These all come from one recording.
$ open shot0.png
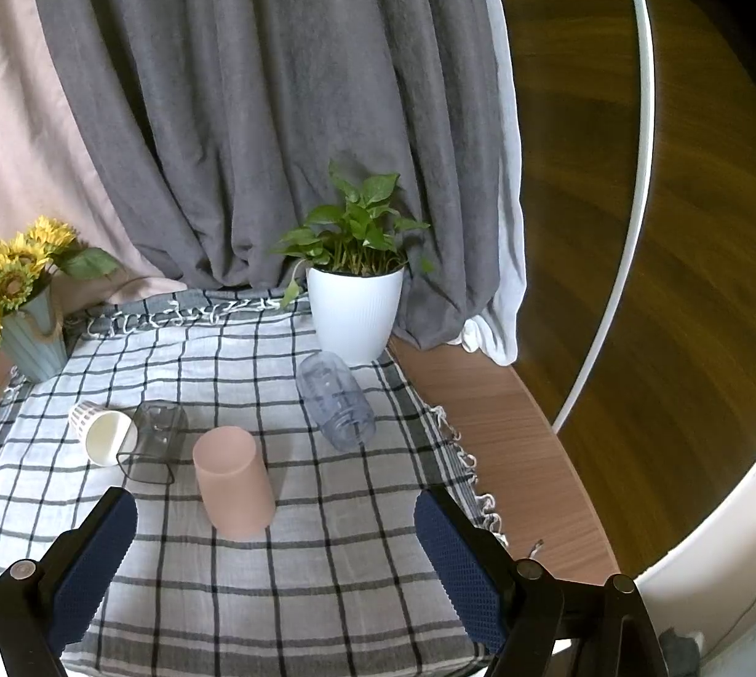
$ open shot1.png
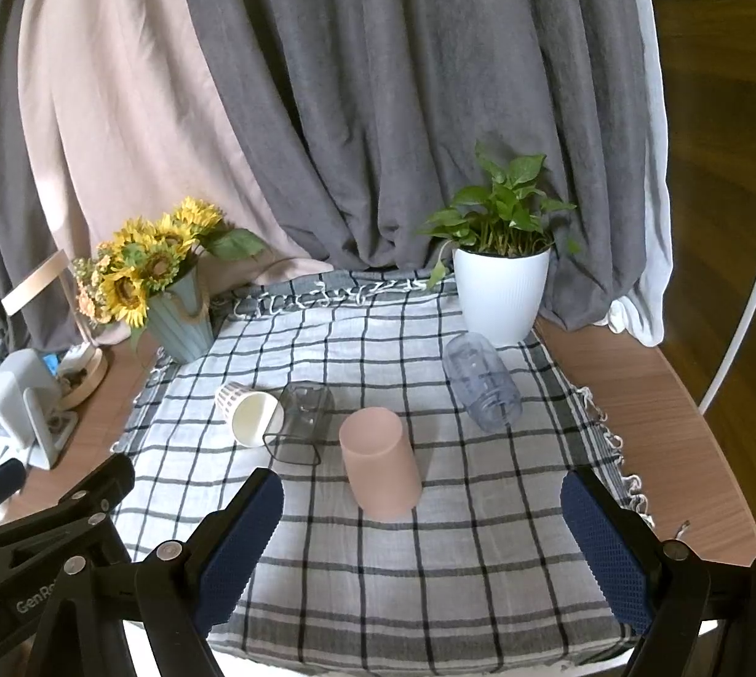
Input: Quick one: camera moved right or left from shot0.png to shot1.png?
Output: left
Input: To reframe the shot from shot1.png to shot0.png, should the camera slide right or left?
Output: right
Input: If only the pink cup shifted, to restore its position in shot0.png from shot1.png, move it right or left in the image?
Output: left
